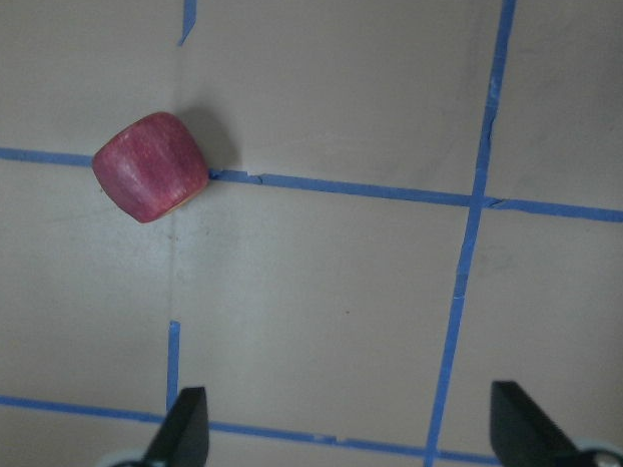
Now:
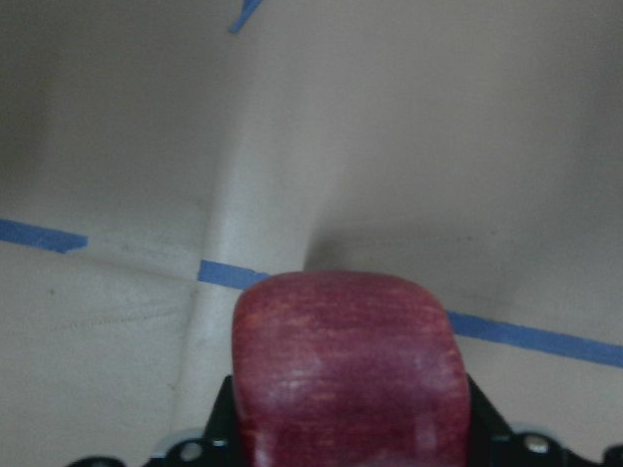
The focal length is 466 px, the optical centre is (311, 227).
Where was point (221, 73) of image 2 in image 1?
[177, 65]
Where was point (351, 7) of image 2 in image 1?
[236, 26]
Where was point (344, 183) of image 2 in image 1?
[245, 116]
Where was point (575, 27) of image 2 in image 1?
[347, 25]
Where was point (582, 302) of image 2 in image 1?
[376, 166]
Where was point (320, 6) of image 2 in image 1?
[221, 27]
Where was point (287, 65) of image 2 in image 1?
[209, 58]
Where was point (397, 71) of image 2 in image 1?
[263, 56]
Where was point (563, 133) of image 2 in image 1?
[350, 79]
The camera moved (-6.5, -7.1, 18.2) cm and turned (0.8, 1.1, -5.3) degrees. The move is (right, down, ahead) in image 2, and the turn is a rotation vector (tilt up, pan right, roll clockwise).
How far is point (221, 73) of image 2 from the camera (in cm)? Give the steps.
Match in image 1: (177, 65)
Lens distortion: small
With the camera's turn undone = (177, 65) rotated by (-0.8, -1.1, 5.3) degrees = (183, 59)
Disparity in x = 183 - 221 = -38 px
Pixels from centre = 183 - 311 = -128 px
Depth = (focal length * move right - pixels from centre * move ahead) / disparity = (466 * (-6.5) - (-128) * 18.2) / (-38) = (-3029 - (-2329.6)) / (-38) = -699.4 / (-38) = 18.4 cm
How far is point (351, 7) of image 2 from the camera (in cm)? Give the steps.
Match in image 1: (236, 26)
Lens distortion: small
With the camera's turn undone = (236, 26) rotated by (-0.8, -1.1, 5.3) degrees = (246, 27)
Disparity in x = 246 - 351 = -105 px
Pixels from centre = 246 - 311 = -65 px
Depth = (focal length * move right - pixels from centre * move ahead) / disparity = (466 * (-6.5) - (-65) * 18.2) / (-105) = (-3029 - (-1183)) / (-105) = -1846 / (-105) = 17.6 cm
